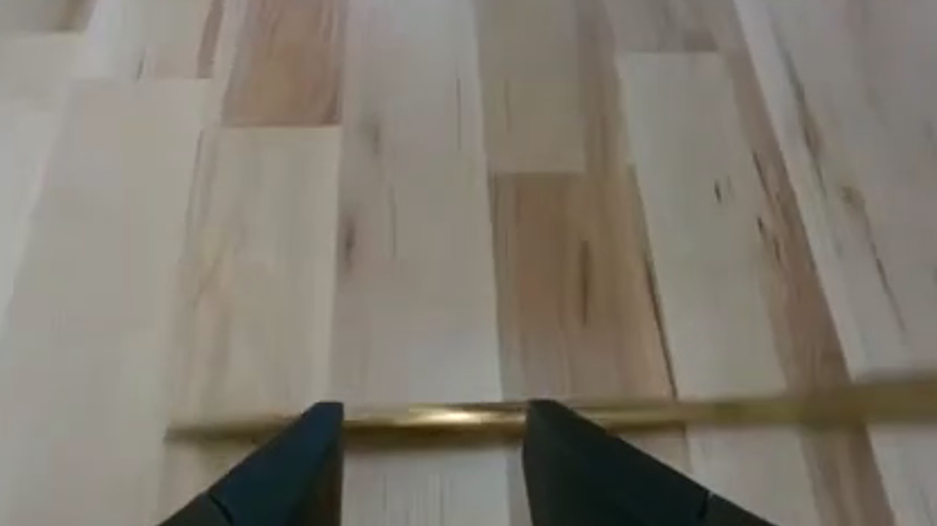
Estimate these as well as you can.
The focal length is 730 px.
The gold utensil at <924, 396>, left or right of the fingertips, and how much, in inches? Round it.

right: 5

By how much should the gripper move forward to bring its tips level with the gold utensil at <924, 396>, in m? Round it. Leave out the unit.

0.06

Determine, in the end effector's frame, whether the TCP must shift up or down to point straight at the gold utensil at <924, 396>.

down

